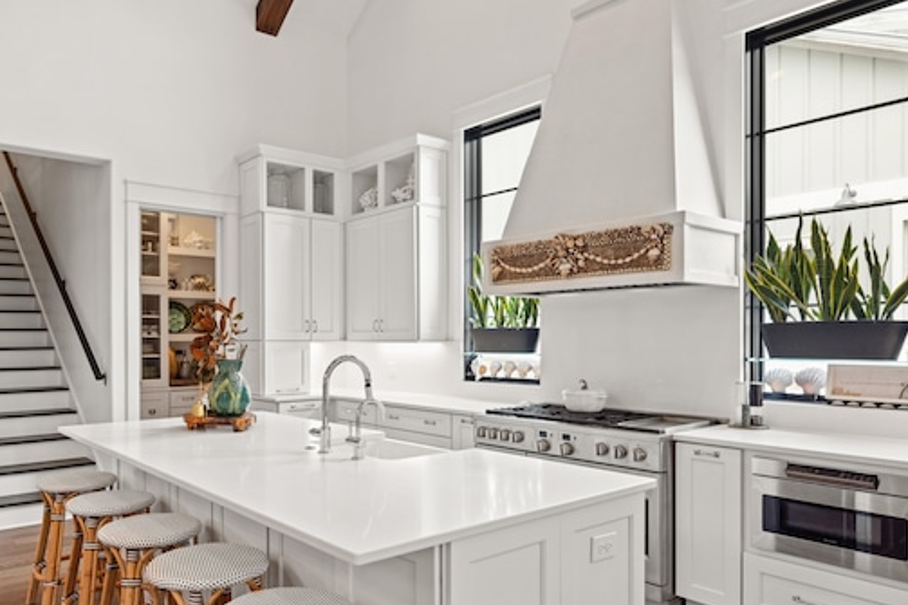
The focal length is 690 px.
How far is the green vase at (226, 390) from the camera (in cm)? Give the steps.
Endpoints: (228, 358), (228, 416)
Actual span ≈ 28.3 cm
Span in the image = 416 - 358 = 58 px
Depth = focal length * actual span / span in the image = 690 * 28.3 / 58 = 336.7 cm
